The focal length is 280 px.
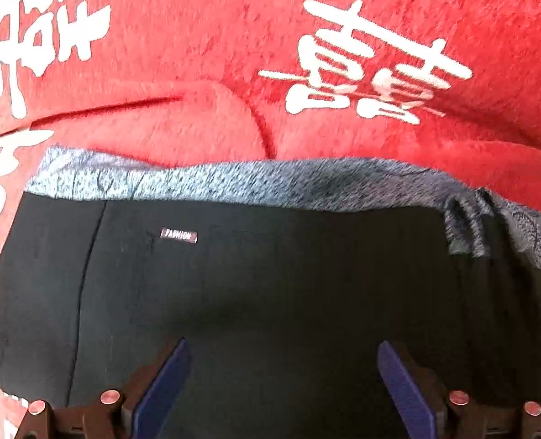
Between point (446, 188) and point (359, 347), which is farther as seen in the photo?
point (446, 188)

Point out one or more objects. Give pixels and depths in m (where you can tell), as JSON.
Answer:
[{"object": "black pants", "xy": [282, 300], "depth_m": 0.149}, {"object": "grey-blue waistband", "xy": [235, 181], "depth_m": 0.166}, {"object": "red blanket", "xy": [373, 21]}, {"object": "small label", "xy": [177, 234], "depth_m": 0.168}]

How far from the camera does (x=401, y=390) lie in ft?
0.26

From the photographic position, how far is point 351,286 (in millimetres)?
151

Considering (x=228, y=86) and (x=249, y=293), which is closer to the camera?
(x=249, y=293)

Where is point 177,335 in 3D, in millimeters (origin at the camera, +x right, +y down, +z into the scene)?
(-53, 64, 142)

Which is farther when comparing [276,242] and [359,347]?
[276,242]

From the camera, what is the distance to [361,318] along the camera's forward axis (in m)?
0.14

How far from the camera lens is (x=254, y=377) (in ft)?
0.41

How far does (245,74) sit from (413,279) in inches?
8.87

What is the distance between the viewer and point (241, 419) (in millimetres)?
114

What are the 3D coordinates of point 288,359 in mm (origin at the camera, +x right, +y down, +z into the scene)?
(9, 71, 130)

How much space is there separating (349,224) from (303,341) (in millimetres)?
76

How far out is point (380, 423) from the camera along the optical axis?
110mm

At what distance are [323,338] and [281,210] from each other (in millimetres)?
82

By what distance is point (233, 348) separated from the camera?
13.5 cm

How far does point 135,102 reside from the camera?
0.24 m

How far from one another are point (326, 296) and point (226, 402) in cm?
7.9
